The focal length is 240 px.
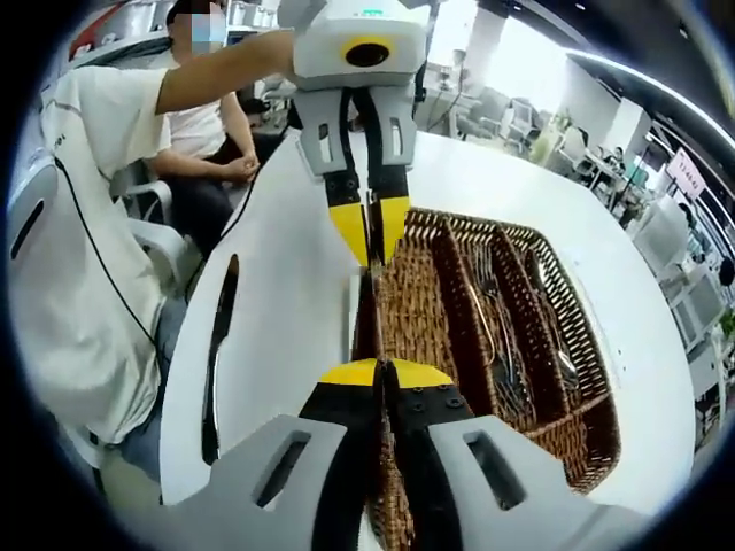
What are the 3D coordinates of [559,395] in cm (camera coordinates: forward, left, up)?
(15.1, -16.5, -12.9)

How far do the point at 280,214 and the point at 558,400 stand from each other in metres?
0.39

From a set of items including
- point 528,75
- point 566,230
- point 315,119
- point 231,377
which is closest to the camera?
point 315,119

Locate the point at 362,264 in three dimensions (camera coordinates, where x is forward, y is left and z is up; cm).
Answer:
(16.5, 1.2, -0.6)

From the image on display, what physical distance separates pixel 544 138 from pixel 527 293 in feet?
12.80

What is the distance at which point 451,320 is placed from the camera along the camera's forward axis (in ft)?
0.76

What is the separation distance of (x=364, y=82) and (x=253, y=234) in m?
0.23

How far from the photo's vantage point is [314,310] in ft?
0.75

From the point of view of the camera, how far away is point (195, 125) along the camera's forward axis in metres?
0.59

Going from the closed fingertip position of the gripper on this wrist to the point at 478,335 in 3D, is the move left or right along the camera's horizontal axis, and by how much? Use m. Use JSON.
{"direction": "right", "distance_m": 0.070}

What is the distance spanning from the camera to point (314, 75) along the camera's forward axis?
0.360ft

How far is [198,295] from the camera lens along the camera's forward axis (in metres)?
0.20

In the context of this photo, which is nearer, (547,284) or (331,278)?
(331,278)

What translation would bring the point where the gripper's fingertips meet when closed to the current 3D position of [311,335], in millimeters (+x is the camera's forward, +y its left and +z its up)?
(82, 75, -18)

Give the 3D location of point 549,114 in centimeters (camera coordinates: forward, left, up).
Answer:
(280.0, -280.3, 236.4)

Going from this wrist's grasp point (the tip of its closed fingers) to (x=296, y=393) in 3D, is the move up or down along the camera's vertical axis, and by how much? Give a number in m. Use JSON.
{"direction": "down", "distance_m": 0.058}

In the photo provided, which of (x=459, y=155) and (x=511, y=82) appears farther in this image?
(x=511, y=82)

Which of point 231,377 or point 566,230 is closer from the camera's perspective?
point 231,377

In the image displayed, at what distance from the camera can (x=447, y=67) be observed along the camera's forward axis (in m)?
2.10

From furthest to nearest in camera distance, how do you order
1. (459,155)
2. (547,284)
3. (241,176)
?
(241,176)
(459,155)
(547,284)

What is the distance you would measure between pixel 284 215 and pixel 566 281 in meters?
0.39

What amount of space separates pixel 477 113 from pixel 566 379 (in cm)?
295.8

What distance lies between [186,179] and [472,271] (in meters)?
0.84

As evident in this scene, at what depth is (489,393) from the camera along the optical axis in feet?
0.49

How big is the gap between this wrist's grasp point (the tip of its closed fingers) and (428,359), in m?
0.09

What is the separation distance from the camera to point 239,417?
0.14m

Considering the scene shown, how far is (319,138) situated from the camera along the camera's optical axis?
0.14 meters
